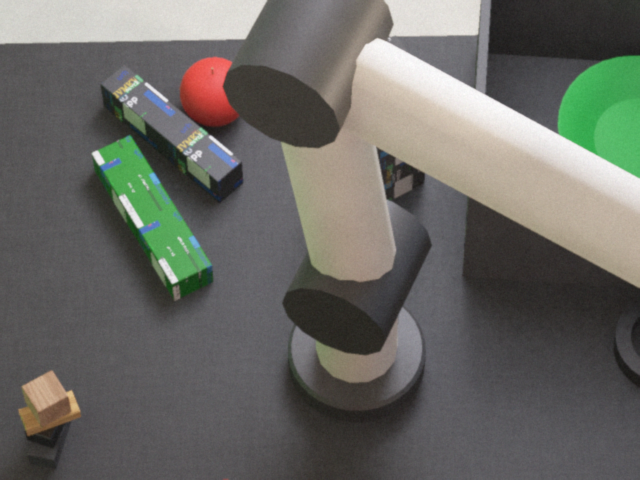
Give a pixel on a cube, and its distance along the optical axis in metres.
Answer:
(46, 399), 2.295 metres

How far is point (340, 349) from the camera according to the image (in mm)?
2273

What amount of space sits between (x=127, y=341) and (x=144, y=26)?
1445mm

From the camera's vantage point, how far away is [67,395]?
2.297 m

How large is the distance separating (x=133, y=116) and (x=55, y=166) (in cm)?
10.2

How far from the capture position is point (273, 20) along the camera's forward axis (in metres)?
1.946

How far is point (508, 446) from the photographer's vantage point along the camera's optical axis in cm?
236.6

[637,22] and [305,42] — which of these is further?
[637,22]

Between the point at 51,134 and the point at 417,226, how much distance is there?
516 millimetres

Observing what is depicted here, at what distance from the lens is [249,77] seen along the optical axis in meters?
1.937

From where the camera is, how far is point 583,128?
2479mm

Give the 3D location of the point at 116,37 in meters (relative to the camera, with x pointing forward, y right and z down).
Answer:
(3.791, -0.332, -0.330)

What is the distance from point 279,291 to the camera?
246.3 cm

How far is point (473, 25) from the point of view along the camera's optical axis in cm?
379.7

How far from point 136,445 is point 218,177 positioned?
309 millimetres

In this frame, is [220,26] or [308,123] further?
[220,26]

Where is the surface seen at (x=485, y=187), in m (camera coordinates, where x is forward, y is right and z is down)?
(1.975, 0.141, -0.045)
